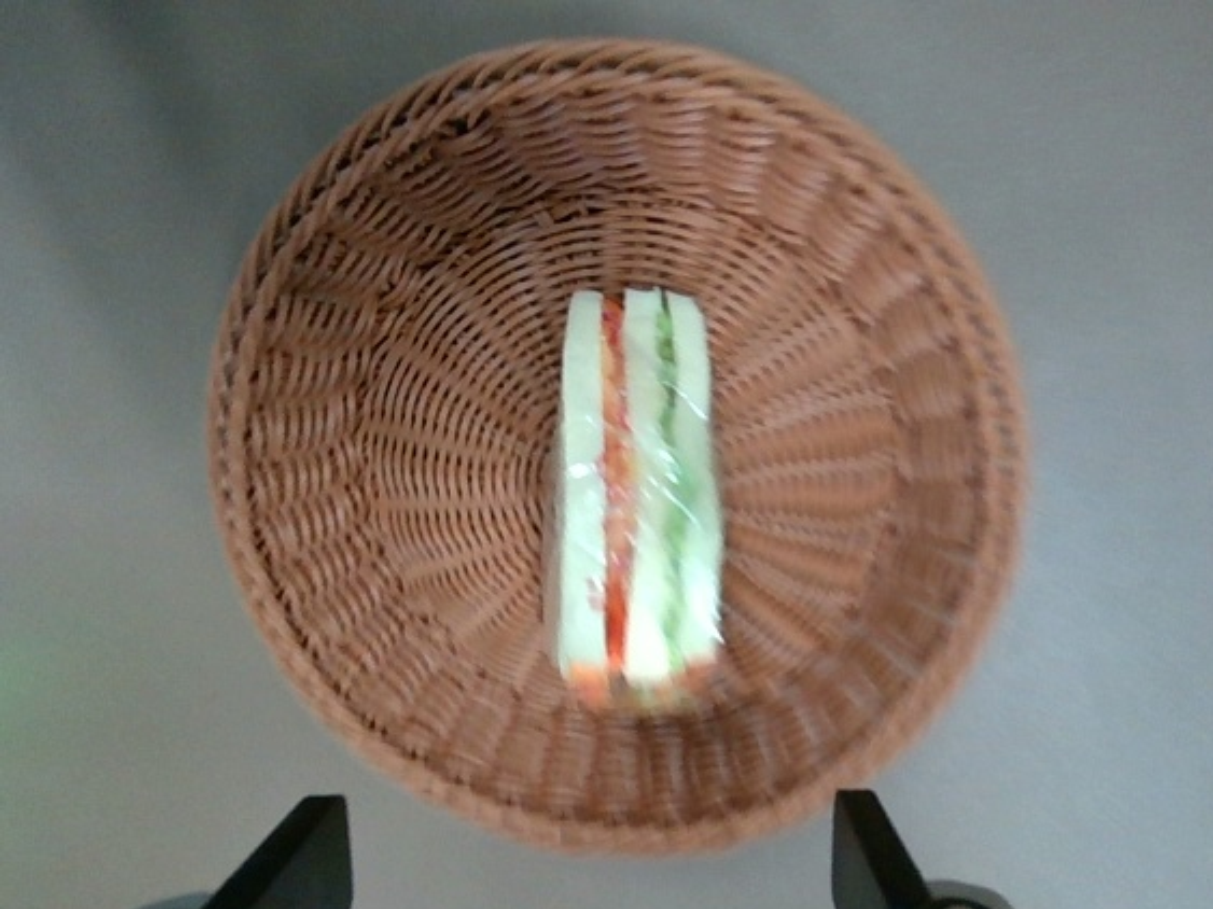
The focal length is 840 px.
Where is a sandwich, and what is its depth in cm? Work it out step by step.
Position in the image: (634, 507)
Opposite edges: (554, 498), (720, 498)
Span in the image = 720 − 554 = 166 px
Physical span ≈ 5.2 cm
Distance = focal length × physical span ÷ span in the image = 840 × 5.2 ÷ 166 = 26.3 cm
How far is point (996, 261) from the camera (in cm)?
31.1
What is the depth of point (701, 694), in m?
0.360
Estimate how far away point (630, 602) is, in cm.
23.8
